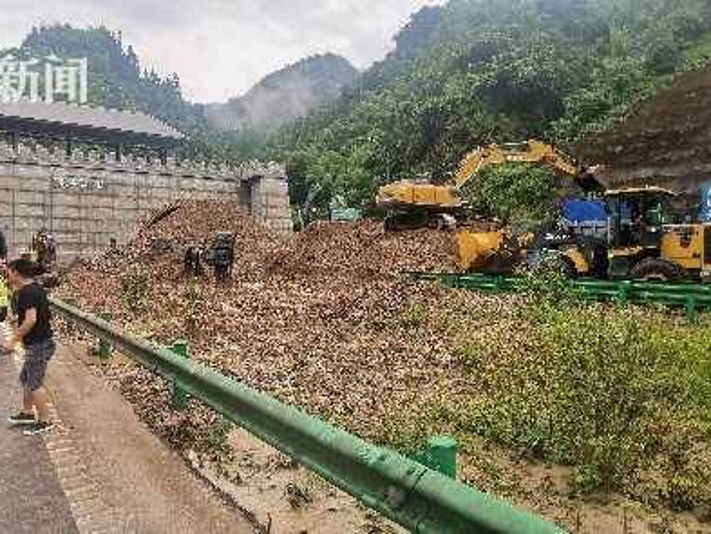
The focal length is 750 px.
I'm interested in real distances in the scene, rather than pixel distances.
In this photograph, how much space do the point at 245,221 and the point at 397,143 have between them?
58.3 ft

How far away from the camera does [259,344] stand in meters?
11.7

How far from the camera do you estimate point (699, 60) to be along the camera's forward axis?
48.3 meters

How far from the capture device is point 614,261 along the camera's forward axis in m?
17.6

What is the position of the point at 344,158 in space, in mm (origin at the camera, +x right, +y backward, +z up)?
(-863, -59185, 8586)

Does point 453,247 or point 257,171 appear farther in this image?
point 257,171

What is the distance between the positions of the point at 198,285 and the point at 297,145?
58.2 m

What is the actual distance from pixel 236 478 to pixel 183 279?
17091 mm

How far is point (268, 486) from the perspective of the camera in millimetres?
5396

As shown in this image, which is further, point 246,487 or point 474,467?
point 474,467

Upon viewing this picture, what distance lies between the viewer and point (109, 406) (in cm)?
826

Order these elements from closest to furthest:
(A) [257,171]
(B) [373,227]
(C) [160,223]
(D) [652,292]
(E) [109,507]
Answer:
(E) [109,507] < (D) [652,292] < (B) [373,227] < (C) [160,223] < (A) [257,171]

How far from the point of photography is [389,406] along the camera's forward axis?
26.0 ft

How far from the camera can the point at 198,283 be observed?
21.2 m

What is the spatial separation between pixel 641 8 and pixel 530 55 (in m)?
21.7

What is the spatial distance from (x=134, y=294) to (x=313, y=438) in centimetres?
1493

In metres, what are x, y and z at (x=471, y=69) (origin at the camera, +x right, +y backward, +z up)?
(8.76, -56.66, 14.92)

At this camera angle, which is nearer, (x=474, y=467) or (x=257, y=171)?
(x=474, y=467)

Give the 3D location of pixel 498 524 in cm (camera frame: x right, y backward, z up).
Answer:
(46, -240, -82)

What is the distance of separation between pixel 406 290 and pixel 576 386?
380 inches

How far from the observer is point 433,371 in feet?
31.8

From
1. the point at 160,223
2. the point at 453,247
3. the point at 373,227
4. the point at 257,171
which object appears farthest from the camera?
the point at 257,171

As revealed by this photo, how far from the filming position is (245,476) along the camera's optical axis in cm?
558
